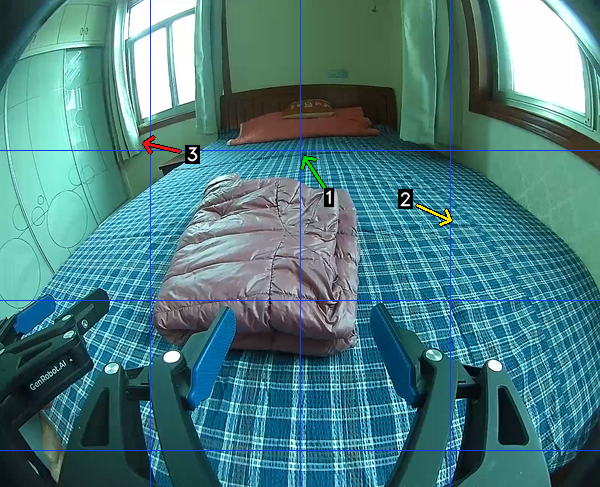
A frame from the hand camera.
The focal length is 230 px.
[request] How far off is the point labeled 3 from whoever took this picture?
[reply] 1723mm
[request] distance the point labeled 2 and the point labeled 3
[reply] 2505mm
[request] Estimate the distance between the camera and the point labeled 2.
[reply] 476mm
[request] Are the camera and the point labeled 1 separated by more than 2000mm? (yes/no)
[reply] no
